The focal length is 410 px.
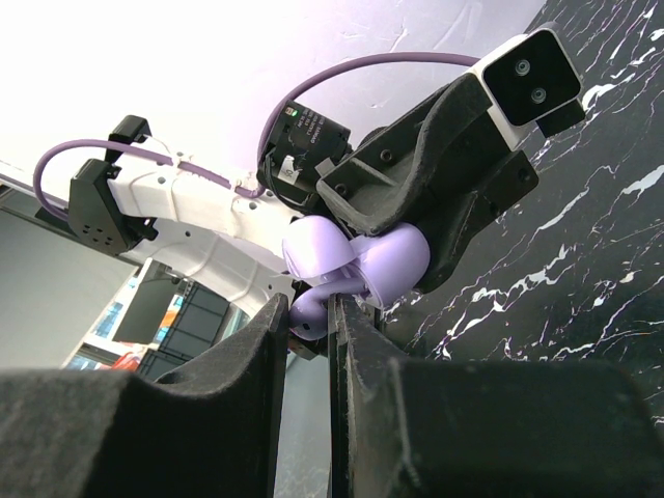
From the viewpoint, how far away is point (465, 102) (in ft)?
0.675

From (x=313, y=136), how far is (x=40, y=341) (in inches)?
119.29

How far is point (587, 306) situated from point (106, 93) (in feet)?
2.642

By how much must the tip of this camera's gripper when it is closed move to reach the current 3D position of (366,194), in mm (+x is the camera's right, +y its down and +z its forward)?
(25, -45, 50)

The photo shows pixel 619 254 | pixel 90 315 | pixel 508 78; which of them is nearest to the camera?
pixel 508 78

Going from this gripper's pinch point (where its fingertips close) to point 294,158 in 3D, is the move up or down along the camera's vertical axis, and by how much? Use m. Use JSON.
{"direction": "up", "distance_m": 0.083}

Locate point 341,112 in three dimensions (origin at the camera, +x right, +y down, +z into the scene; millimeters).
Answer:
(15, -234, 682)

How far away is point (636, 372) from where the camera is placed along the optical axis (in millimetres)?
216

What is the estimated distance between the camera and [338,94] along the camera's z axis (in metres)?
0.664

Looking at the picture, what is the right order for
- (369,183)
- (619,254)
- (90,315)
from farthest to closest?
(90,315) > (619,254) > (369,183)

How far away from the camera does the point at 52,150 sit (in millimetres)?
417

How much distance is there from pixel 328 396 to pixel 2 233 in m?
3.347

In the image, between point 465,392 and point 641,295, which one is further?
point 641,295

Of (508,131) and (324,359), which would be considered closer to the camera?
(508,131)

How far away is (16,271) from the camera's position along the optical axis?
110.88 inches

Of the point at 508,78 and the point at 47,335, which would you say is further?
the point at 47,335

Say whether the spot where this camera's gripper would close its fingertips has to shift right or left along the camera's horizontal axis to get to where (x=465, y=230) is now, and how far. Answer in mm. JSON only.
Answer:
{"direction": "right", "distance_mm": 64}

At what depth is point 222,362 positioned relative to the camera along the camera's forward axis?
3.17 inches

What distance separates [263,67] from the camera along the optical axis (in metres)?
0.659

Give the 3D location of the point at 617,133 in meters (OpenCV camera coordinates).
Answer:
(0.215, -0.090, 0.304)

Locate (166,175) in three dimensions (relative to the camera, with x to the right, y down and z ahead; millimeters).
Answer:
(-148, -68, 361)

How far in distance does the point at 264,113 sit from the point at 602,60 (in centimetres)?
50.7

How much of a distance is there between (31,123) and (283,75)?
0.530 metres

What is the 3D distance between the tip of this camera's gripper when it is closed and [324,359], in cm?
64.0

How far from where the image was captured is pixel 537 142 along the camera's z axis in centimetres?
40.1

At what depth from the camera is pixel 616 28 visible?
0.359m

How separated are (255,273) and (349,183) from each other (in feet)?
1.027
